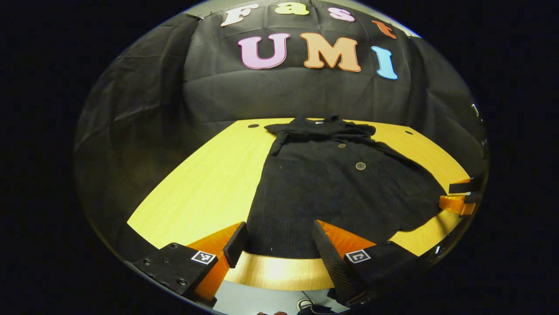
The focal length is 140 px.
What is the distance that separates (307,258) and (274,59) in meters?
0.891

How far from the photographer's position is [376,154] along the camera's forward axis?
0.322 metres

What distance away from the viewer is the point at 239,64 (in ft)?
1.997

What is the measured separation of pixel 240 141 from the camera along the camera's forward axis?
48.1 centimetres

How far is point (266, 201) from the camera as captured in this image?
22.6 cm

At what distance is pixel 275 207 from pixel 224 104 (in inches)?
30.05

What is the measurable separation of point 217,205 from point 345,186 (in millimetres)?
245

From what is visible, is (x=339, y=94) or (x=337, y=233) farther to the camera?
(x=339, y=94)

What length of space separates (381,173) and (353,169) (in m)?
0.074

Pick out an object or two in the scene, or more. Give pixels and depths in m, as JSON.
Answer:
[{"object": "black garment", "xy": [332, 183], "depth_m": 0.254}, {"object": "wooden counter", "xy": [205, 183], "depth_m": 0.282}]

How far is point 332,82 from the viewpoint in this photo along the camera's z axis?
24.05 inches

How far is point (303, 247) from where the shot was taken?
0.475ft

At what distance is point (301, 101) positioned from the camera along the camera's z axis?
69.5 cm

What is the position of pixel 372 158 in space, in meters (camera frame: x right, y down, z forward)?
(0.249, 0.000, 0.309)

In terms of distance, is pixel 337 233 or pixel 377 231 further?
pixel 377 231

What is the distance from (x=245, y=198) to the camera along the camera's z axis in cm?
24.3

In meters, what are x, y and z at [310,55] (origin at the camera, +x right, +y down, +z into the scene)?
(0.172, -0.639, 0.540)

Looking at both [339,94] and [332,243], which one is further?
[339,94]
